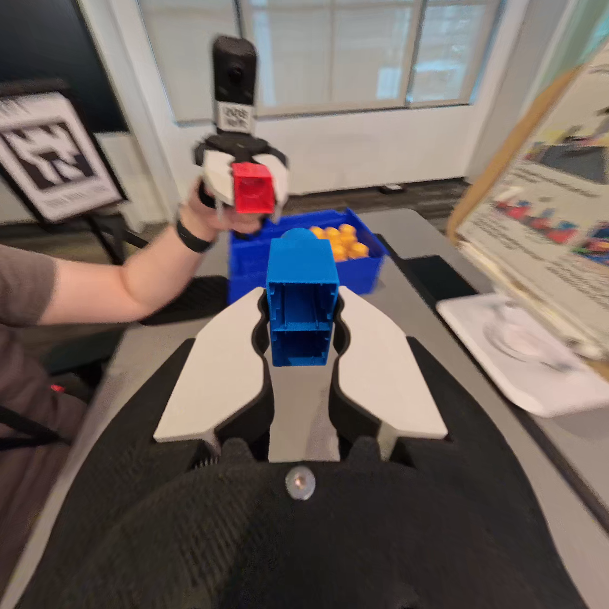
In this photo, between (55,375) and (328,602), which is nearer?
(328,602)

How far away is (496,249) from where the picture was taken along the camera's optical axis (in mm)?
349

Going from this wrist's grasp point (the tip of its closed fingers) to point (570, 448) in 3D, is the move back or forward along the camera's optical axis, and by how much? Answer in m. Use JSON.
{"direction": "forward", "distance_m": 0.163}

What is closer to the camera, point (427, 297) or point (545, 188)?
point (545, 188)

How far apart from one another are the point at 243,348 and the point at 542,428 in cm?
42.7

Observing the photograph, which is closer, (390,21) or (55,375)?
(55,375)

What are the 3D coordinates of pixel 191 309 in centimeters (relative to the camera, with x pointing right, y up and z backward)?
(-21.8, -0.9, -49.1)

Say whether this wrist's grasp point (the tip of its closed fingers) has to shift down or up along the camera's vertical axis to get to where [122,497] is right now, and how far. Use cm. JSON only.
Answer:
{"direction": "down", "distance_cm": 4.5}

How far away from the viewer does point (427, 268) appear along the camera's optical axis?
0.583 meters

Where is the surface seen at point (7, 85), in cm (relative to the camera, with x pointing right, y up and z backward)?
(-68.1, 50.3, -58.6)

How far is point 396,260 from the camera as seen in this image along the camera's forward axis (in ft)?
2.003

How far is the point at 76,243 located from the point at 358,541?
10.161ft

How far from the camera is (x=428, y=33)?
2281 millimetres

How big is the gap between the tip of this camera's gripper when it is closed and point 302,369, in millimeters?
281

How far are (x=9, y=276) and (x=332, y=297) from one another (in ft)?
1.502

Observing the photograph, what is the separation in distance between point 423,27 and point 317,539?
347.3 centimetres

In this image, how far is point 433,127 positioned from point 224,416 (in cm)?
355.2

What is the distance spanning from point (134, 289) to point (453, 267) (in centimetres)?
64.5

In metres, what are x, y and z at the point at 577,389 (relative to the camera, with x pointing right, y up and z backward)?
(0.381, -0.118, -0.357)

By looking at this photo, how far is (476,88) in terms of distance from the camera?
2.571 meters

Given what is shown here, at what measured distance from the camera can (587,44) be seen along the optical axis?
213.3 cm

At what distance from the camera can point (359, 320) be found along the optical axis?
0.339 feet

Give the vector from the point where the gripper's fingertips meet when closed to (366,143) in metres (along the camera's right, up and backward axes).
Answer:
(0.661, 1.698, -2.560)

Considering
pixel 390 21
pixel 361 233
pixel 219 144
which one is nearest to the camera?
pixel 219 144

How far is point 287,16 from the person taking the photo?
2066 mm

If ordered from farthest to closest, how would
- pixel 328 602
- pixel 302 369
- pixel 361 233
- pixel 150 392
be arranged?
pixel 361 233 → pixel 302 369 → pixel 150 392 → pixel 328 602

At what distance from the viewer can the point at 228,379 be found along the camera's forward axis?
0.077 m
